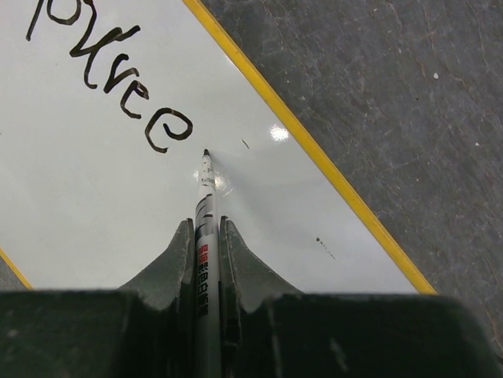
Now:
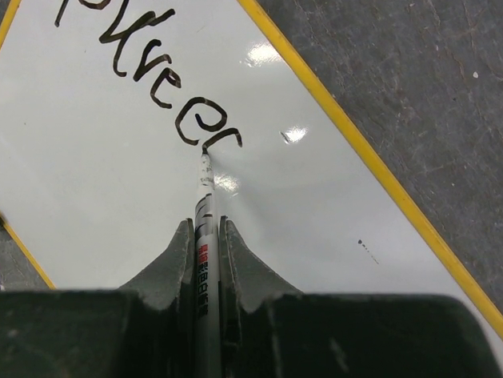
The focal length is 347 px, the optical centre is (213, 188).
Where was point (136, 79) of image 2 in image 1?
[106, 91]
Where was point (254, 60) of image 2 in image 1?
[215, 73]
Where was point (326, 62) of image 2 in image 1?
[296, 66]
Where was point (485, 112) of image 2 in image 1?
[446, 111]
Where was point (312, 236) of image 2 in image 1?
[275, 235]
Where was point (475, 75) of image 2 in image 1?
[435, 76]
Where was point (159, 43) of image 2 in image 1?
[127, 57]
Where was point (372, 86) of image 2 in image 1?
[339, 88]
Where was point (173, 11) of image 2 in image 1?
[138, 27]
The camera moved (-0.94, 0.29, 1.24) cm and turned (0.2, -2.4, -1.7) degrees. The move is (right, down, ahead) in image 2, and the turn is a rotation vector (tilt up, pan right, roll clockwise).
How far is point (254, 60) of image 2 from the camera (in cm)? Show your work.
Match in image 1: (215, 73)
Lens distortion: small
With the camera's turn undone = (215, 73) rotated by (-0.2, 2.4, 1.7) degrees = (233, 75)
Parallax in x = 233 − 254 = -21 px
Pixels from centre = 233 − 213 = 20 px
Depth = (focal length × move right − pixels from centre × move ahead) ÷ parallax = (347 × (-0.94) − 20 × 1.24) ÷ (-21) = (-326.18 − 24.8) ÷ (-21) = -350.98 ÷ (-21) = 16.7 cm
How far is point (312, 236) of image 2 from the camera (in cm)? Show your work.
Match in image 1: (275, 235)
Lens distortion: small
With the camera's turn undone = (275, 235) rotated by (-0.2, 2.4, 1.7) degrees = (289, 239)
Parallax in x = 289 − 312 = -23 px
Pixels from centre = 289 − 213 = 76 px
Depth = (focal length × move right − pixels from centre × move ahead) ÷ parallax = (347 × (-0.94) − 76 × 1.24) ÷ (-23) = (-326.18 − 94.24) ÷ (-23) = -420.42 ÷ (-23) = 18.3 cm
